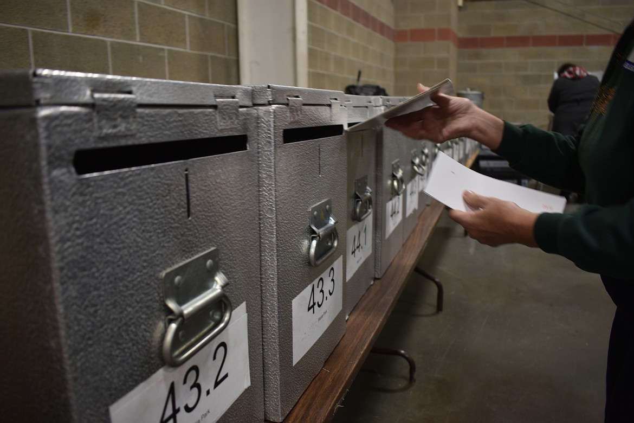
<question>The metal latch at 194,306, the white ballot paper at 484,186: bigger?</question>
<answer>That's the white ballot paper.</answer>
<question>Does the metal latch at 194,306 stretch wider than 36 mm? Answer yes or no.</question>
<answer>Yes</answer>
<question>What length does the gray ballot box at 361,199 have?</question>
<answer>Maybe 401 mm.</answer>
